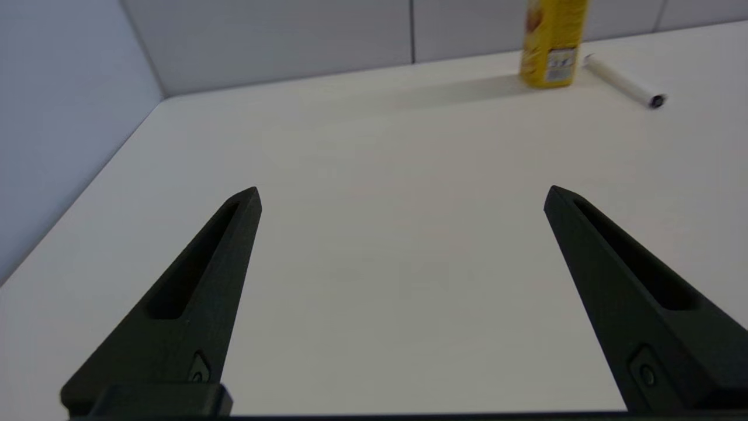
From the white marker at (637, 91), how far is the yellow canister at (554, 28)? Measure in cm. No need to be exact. 12 centimeters
